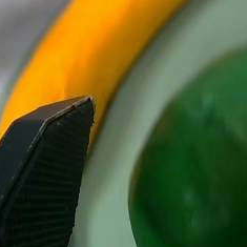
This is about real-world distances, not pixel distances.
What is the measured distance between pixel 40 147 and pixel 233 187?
39 millimetres

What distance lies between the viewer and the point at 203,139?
0.090 meters

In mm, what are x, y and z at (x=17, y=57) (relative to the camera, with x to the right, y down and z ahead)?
(-70, -45, 289)

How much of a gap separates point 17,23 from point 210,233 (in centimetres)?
26.2

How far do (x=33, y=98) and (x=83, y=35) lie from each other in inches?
1.33

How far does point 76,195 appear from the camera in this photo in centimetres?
9.6

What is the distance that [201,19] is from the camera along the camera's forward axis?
7.05 inches

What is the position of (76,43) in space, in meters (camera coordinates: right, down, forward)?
(-0.020, -0.034, 0.181)

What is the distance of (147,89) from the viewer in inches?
7.30

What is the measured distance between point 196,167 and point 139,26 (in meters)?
0.102

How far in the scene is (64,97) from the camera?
17.5cm

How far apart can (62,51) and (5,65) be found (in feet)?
0.413

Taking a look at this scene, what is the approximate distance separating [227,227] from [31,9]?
0.849 ft

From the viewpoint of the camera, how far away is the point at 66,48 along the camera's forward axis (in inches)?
7.14

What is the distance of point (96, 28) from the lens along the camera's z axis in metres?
0.179

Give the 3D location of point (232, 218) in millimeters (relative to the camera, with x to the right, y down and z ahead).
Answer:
(23, 20, 87)

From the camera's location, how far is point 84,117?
0.102 metres

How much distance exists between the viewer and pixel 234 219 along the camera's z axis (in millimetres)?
87
